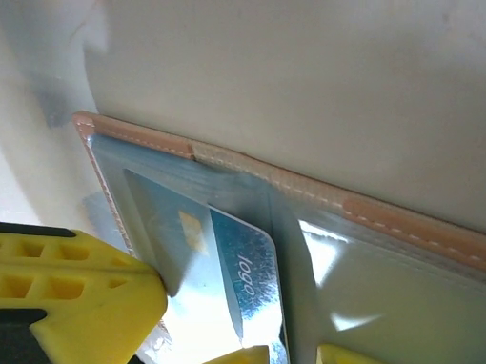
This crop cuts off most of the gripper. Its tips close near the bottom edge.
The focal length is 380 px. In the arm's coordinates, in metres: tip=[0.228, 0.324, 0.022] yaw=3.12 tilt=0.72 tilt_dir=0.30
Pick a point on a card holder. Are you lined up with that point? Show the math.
Card holder: pixel (476, 313)
Spot straight below the gripper: (293, 362)
Offset right in the picture ~ 0.031 m
Offset up in the picture ~ 0.038 m
Picture right, in the arm's axes = (cos(yaw), sin(yaw)) = (cos(3.12), sin(3.12)) = (-1.000, 0.022)
Picture up, in the arm's axes = (-sin(yaw), cos(yaw)) = (-0.022, -1.000)
Move = offset right * picture right + offset up * picture up = 0.031 * (-1.000, 0.022) + 0.038 * (-0.022, -1.000) = (-0.032, -0.037) m
New position = tip + move = (0.228, 0.324) + (-0.032, -0.037) = (0.196, 0.287) m
Distance to move = sqrt((-0.032)**2 + (-0.037)**2) = 0.049 m
Lined up (within 0.02 m)? 0.049 >= 0.02, so no
